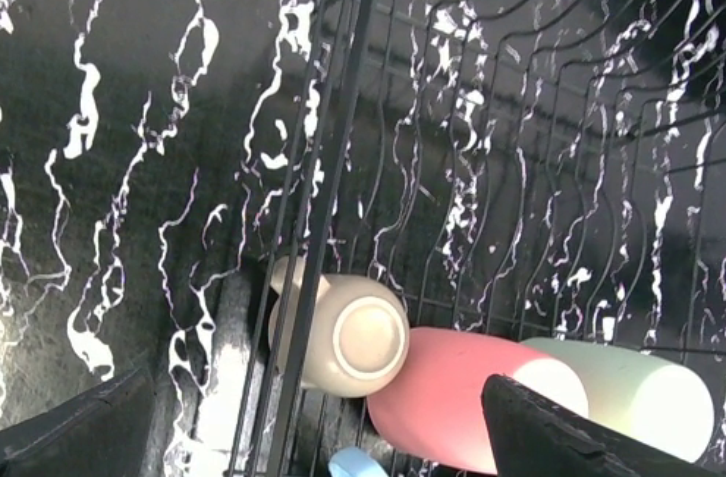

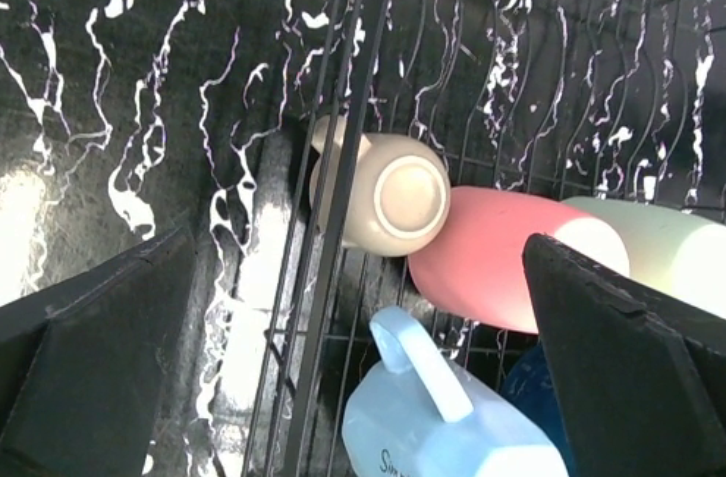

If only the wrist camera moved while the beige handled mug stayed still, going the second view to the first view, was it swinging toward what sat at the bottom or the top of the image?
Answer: The top.
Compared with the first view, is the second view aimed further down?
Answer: Yes.
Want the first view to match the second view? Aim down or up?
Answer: Down.
